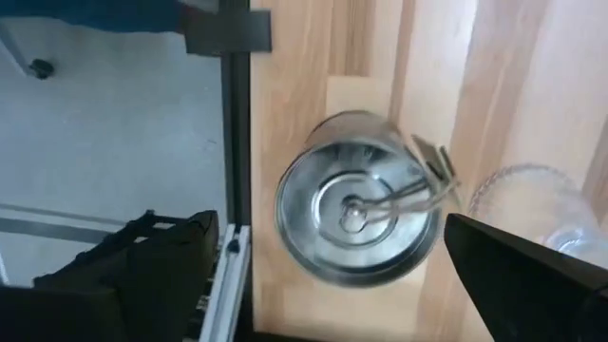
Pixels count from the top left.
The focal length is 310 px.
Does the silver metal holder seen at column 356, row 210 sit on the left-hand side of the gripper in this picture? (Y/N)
N
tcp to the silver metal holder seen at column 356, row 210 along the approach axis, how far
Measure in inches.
about 1.0 inches
